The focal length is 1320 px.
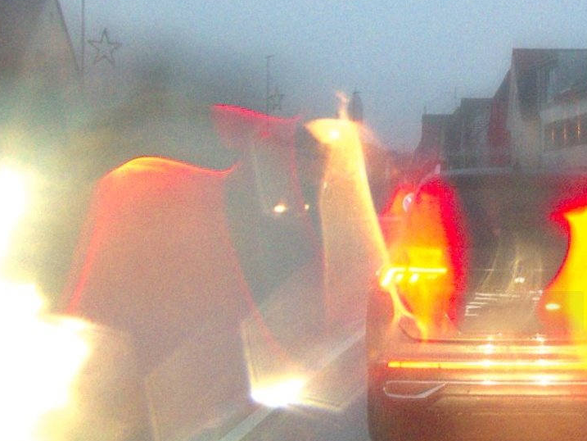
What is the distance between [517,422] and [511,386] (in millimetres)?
184

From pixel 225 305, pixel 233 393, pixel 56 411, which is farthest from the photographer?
pixel 225 305

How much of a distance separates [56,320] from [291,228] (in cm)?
3796

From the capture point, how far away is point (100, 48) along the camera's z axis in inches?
1814

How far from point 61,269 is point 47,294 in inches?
7.8

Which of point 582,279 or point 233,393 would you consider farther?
point 233,393

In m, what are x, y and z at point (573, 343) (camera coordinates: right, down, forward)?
(1.51, 0.64, 7.03)

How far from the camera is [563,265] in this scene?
7.06m

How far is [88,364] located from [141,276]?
1693mm

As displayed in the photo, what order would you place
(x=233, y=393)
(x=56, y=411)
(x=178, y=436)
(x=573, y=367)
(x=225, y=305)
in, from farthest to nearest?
1. (x=225, y=305)
2. (x=233, y=393)
3. (x=56, y=411)
4. (x=178, y=436)
5. (x=573, y=367)

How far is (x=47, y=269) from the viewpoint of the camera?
861cm

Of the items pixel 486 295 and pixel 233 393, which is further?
pixel 233 393

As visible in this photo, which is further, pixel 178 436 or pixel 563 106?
pixel 178 436

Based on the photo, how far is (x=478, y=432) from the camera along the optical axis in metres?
7.08

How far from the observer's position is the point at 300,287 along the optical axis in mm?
19914

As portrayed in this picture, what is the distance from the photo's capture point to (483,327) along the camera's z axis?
23.5ft

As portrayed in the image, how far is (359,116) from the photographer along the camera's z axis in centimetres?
2939

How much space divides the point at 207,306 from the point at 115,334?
7.45m

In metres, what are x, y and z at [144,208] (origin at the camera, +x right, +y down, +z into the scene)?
(-1.21, -0.10, 11.12)

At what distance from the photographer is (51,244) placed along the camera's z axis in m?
8.66

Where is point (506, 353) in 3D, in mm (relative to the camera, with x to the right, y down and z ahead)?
(1151, 690, 7116)

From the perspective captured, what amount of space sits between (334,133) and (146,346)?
18396mm

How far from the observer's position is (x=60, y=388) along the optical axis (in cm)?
858
